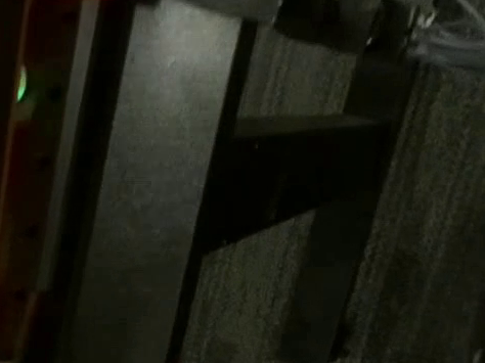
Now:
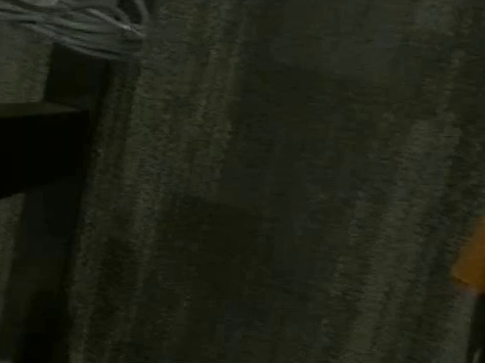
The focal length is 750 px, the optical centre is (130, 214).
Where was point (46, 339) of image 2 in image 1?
on the gripper
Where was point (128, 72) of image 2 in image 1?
[427, 86]
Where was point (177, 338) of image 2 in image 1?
[461, 354]
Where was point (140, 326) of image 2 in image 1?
[421, 338]
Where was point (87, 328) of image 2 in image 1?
[364, 336]
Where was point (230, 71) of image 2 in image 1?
out of view
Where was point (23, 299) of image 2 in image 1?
[305, 301]
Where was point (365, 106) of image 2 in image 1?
out of view
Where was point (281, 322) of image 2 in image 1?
out of view
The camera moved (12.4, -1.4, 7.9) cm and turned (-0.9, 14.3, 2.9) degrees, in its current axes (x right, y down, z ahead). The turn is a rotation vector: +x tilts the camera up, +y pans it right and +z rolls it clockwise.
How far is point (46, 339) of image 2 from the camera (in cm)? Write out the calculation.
In image 1: it moves with the camera, so can't triangulate
Estimated depth ≈ 13.3 cm
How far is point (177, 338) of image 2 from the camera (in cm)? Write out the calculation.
In image 1: (461, 354)
Lens distortion: small
Corrected for the turn = (461, 354) rotated by (0.9, -14.3, -2.9) degrees = (261, 321)
Shift in x = 261 - 177 = 84 px
Pixels from centre = 261 - 130 = 131 px
Depth = (focal length * move right - pixels from centre * move ahead) / shift = (750 * 12.4 - 131 * 7.9) / 84 = (9300 - 1034.9) / 84 = 8265.1 / 84 = 98.4 cm
